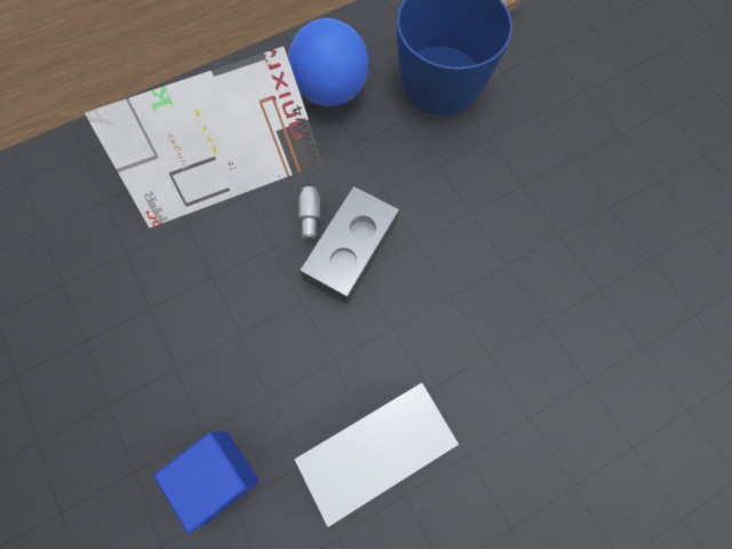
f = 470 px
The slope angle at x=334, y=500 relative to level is 0°.
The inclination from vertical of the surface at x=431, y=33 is 11°.
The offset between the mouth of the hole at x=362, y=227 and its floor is 0.009 metres.
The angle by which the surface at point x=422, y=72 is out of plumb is 5°.
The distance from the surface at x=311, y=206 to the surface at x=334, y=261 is 0.042 metres.
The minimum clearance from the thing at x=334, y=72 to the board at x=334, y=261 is 0.066 metres.
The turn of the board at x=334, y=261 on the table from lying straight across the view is 61°.
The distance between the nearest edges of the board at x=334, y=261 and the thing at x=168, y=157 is 0.037 metres.
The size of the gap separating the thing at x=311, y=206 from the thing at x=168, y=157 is 0.019 metres.
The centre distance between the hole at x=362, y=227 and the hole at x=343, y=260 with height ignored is 0.026 metres.
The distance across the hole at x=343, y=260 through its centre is 0.017 metres.
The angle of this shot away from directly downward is 18°.
